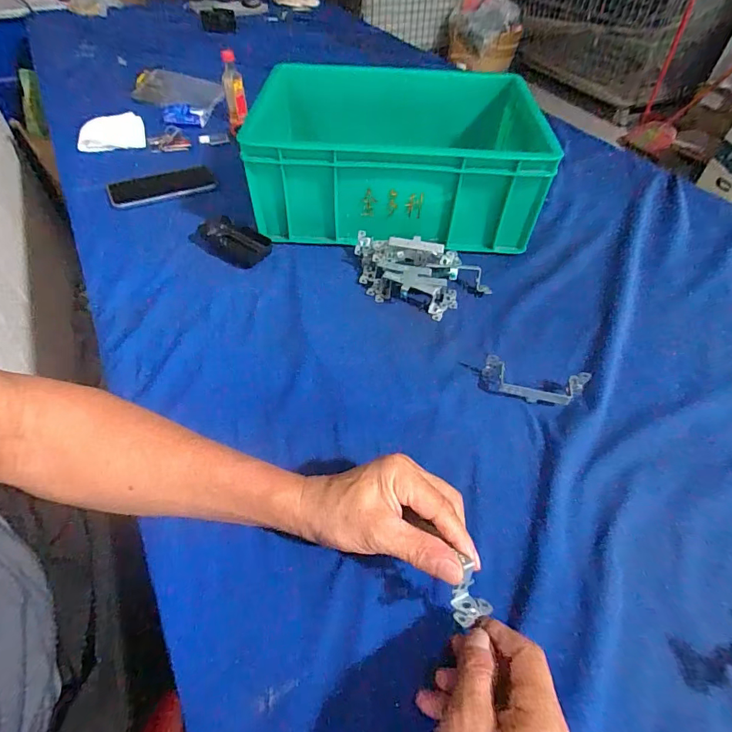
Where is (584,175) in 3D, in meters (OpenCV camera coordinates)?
(0.392, -0.341, 0.777)

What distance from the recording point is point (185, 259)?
1.943ft

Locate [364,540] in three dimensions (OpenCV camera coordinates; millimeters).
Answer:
(-1, 121, 300)

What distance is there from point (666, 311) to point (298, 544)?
1.738 feet

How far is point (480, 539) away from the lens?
0.370 m

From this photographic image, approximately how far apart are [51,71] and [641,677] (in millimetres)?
1619

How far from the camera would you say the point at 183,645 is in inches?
12.47

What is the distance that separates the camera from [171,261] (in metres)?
0.590

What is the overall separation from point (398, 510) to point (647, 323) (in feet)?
1.412

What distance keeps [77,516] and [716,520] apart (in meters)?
0.591

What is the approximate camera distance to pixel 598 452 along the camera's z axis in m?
0.419

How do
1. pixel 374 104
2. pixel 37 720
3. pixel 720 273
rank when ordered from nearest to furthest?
pixel 37 720 < pixel 720 273 < pixel 374 104

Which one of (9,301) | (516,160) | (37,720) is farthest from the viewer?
(9,301)

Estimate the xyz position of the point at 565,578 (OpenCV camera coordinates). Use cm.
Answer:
(15.8, 16.9, 34.4)

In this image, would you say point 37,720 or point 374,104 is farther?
point 374,104

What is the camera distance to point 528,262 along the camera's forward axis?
60.9 centimetres

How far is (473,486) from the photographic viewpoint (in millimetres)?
405

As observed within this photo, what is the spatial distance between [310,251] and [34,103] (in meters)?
1.070

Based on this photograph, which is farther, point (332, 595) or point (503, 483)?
point (503, 483)

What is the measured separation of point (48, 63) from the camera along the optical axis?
1120mm

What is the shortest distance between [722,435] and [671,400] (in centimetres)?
5.3

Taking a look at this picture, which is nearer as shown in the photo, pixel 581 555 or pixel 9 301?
pixel 581 555

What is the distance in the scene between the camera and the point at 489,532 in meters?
0.374
